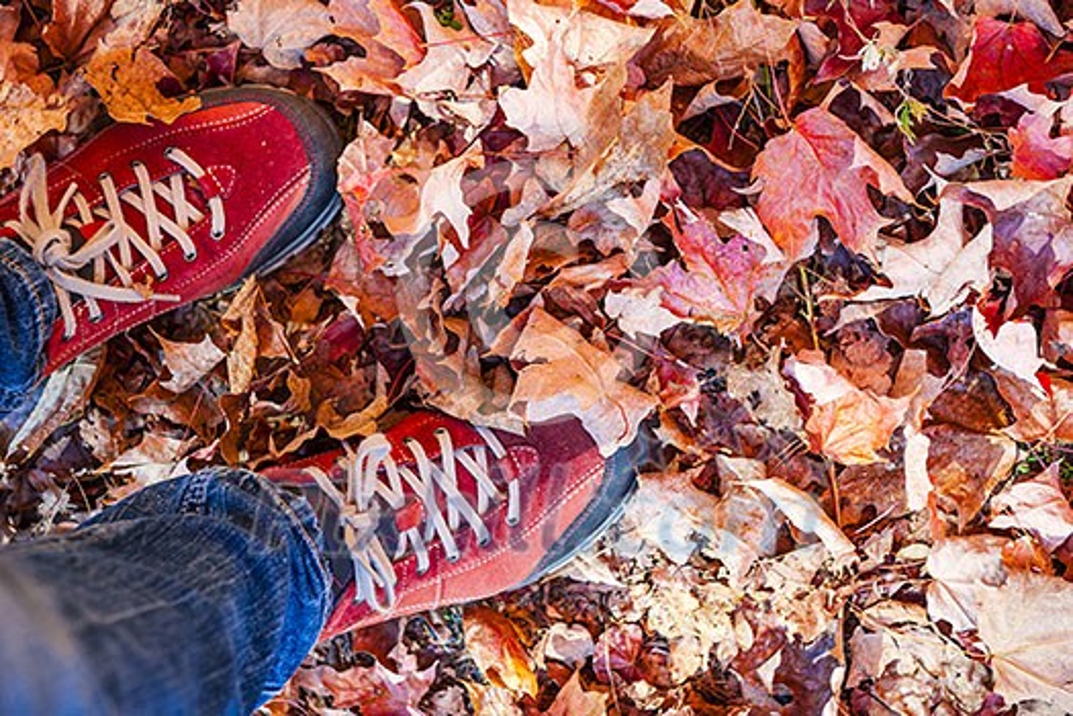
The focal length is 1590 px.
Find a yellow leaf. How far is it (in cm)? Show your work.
Pixel: (133, 86)
Endpoints: (90, 60), (184, 113)
Apparent span = sqrt((184 - 90)^2 + (113 - 60)^2) = 108 px
Actual span: about 6.6 cm
Distance = focal length * actual span / apparent span = 1590 * 6.6 / 108 = 97.2 cm
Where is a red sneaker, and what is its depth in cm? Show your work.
Pixel: (456, 512)
Endpoints: (325, 537), (632, 479)
Apparent span = sqrt((632 - 325)^2 + (537 - 479)^2) = 312 px
Actual span: about 19.2 cm
Distance = focal length * actual span / apparent span = 1590 * 19.2 / 312 = 97.8 cm
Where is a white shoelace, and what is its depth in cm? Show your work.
Pixel: (426, 491)
Endpoints: (346, 543), (505, 453)
Apparent span = sqrt((505 - 346)^2 + (543 - 453)^2) = 183 px
Actual span: about 11.2 cm
Distance = focal length * actual span / apparent span = 1590 * 11.2 / 183 = 97.3 cm
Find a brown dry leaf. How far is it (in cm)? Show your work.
Pixel: (826, 183)
Endpoints: (761, 154), (888, 221)
Apparent span = sqrt((888 - 761)^2 + (221 - 154)^2) = 144 px
Actual span: about 8.0 cm
Distance = focal length * actual span / apparent span = 1590 * 8.0 / 144 = 88.3 cm
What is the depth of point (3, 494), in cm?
104.8
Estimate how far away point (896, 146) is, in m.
0.908
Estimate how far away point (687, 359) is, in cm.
95.6
